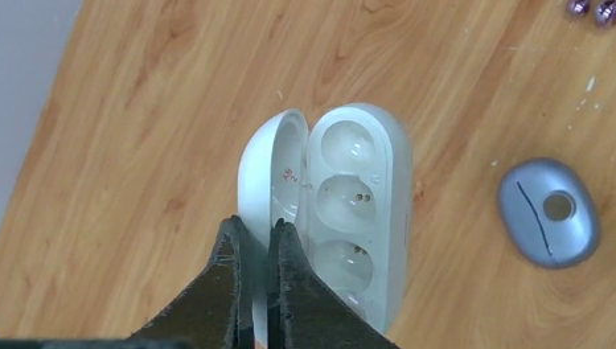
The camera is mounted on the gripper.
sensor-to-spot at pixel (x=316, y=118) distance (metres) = 0.439
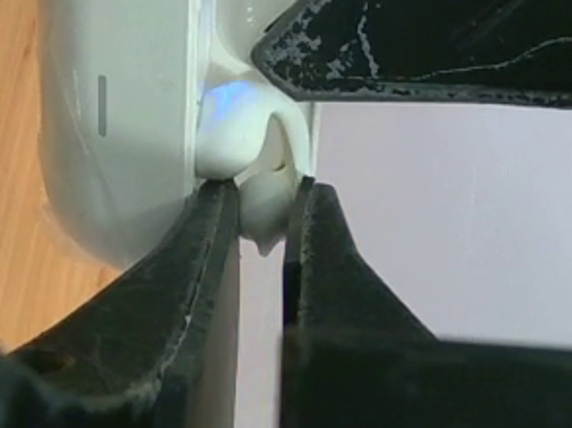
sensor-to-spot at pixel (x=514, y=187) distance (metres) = 0.653
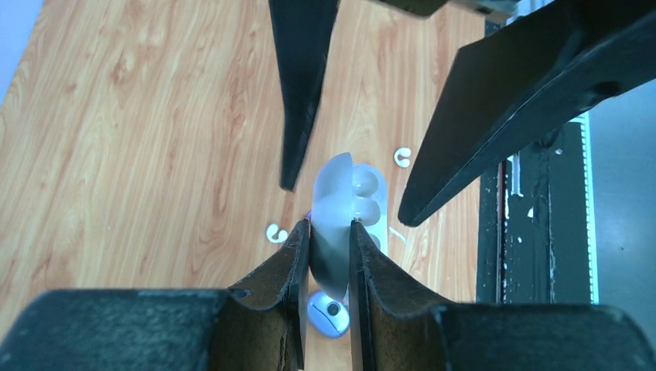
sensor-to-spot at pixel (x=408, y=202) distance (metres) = 0.136
